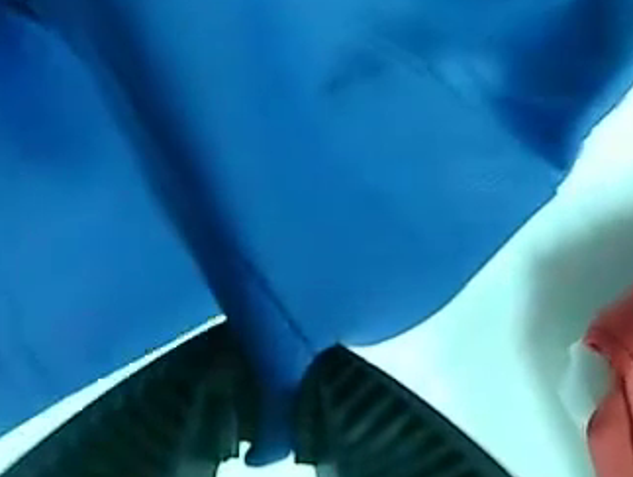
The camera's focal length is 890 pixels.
Estimate depth: the spot at pixel (565,12). [centimeters] Round it.
24
which one closer to camera, the spot at pixel (465,106) or the spot at pixel (44,222)?
spot at pixel (44,222)
Work out how far the spot at pixel (273,2) is from the spot at pixel (44,222). [centimeters] Round it.
8
Estimate how far from the lens the spot at pixel (387,69) is. [centimeters] Round it.
23
The spot at pixel (320,32) is how far from the camera? [centimeters] Round it.
22
How far is the spot at pixel (273,2) from me, looking through this camera? [centimeters] Round it.
22
Depth reading at the spot at pixel (434,73)? [centimeters] Round it.
23
